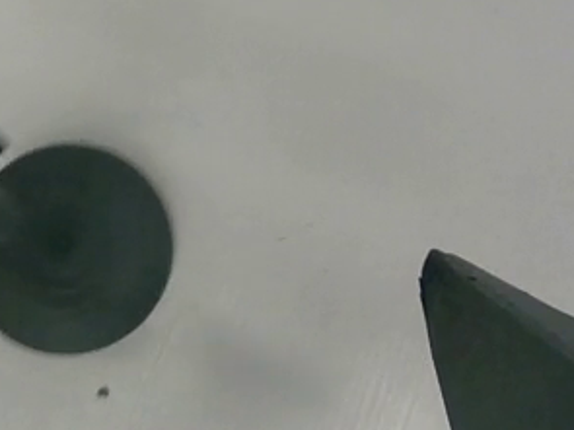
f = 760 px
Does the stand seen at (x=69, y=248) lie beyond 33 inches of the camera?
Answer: no
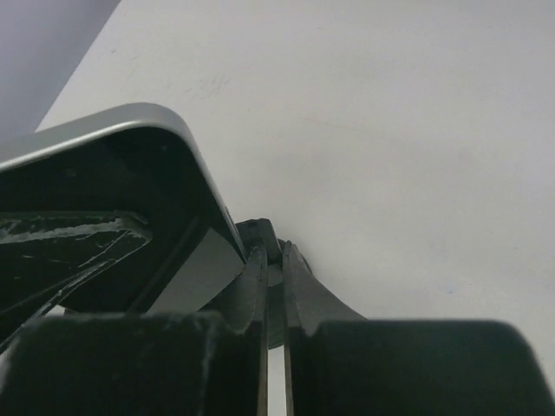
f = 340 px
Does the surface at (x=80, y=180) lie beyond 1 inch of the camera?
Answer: yes
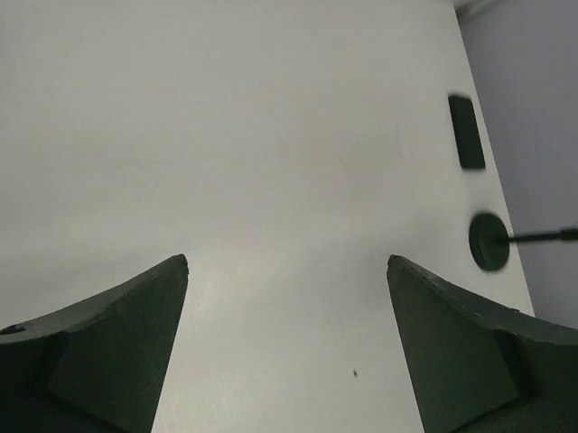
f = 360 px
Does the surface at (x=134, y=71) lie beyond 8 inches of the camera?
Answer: yes
